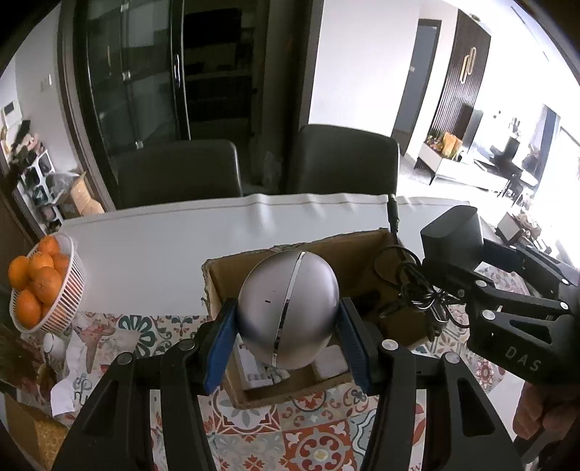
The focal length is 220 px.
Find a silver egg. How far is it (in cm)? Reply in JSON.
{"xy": [289, 296], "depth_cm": 10.0}
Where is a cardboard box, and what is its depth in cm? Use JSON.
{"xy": [351, 254], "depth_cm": 28.5}
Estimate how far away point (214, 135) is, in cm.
234.2
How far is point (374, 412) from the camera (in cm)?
24.5
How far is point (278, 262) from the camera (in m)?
0.111
